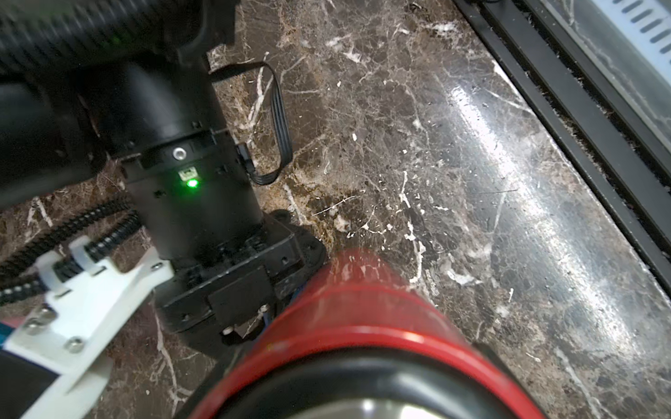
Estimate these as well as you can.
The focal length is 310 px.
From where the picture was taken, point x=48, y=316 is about 16.2 cm away.
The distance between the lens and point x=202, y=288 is 14.1 cm.
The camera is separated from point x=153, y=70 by 13.8 cm.
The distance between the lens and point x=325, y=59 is 31.2 cm.
